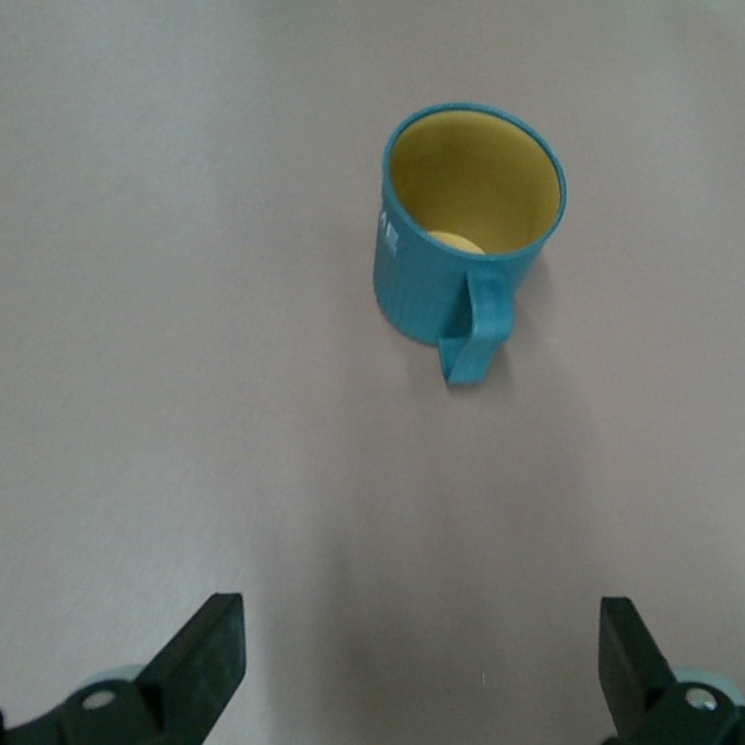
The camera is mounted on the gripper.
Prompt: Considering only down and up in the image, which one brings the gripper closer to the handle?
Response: up

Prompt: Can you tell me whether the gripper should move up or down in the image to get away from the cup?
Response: down

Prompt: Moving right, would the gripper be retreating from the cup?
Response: No.

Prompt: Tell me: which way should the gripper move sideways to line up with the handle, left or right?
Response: right

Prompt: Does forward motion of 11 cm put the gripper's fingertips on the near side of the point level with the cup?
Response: Yes.

